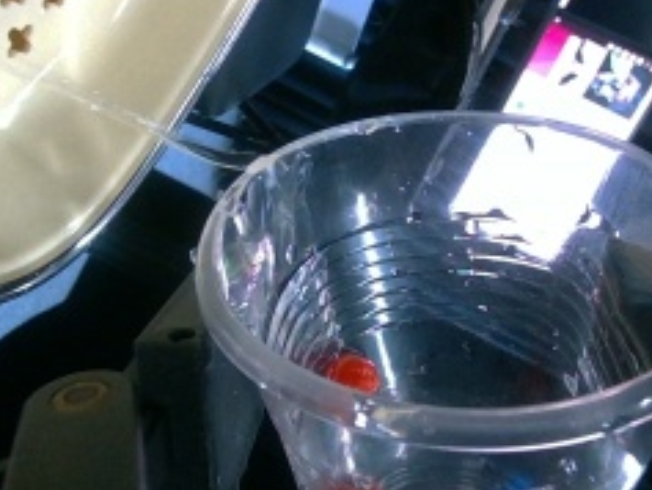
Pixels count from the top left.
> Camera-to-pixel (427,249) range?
5.1 in
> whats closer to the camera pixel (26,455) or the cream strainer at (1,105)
Pixel (26,455)
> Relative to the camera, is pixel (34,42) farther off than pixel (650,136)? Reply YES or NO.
NO
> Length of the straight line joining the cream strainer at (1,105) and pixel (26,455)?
3.7 in
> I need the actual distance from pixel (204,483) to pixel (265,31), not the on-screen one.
39.0 in
